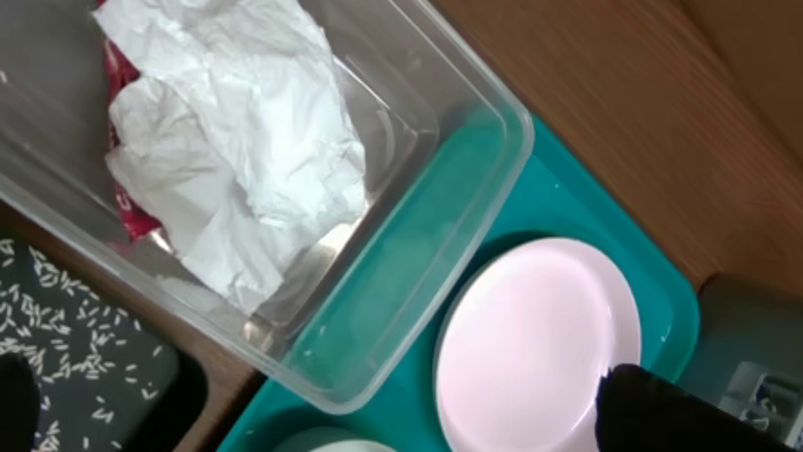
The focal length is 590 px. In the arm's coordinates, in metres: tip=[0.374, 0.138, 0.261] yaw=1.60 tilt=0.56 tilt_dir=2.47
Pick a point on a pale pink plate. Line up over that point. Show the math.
Pale pink plate: pixel (541, 329)
Spot straight below the gripper: (158, 228)
Error right in the picture ≈ 0.285 m
Error up in the picture ≈ -0.092 m
Picture right, in the arm's axes = (cos(yaw), sin(yaw)) = (cos(1.60), sin(1.60)) = (-0.029, 1.000)
Picture up, in the arm's axes = (-sin(yaw), cos(yaw)) = (-1.000, -0.029)
Move = error right × picture right + error up × picture up = 0.285 × (-0.029, 1.000) + (-0.092) × (-1.000, -0.029) = (0.084, 0.288) m
Goal = tip + move = (0.374, 0.138) + (0.084, 0.288) = (0.458, 0.426) m
Distance to move = √(0.084² + 0.288²) = 0.300 m
Lined up to begin with (within 0.02 m)? 0.300 ≥ 0.02, so no
